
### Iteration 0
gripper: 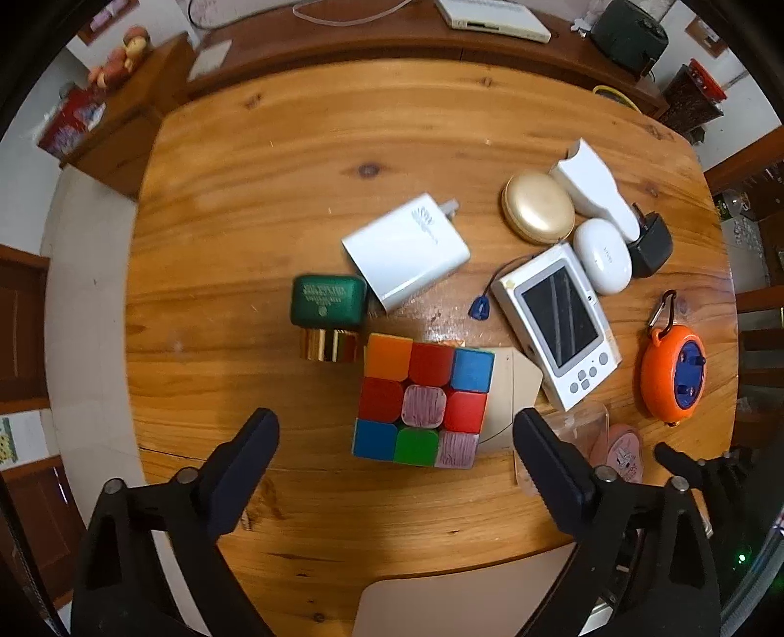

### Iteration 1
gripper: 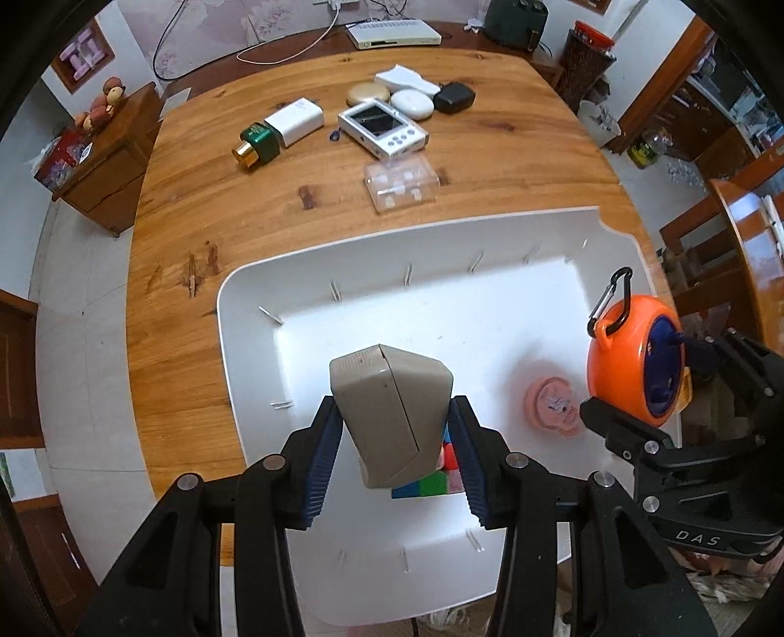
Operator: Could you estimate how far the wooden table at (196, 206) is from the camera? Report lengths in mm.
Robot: 261 mm
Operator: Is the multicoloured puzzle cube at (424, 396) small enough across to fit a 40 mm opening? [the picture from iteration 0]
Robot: no
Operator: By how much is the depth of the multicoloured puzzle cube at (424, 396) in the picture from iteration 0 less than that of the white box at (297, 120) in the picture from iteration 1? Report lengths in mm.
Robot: 137 mm
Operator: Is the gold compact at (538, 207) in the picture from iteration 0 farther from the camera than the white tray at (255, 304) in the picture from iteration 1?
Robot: no
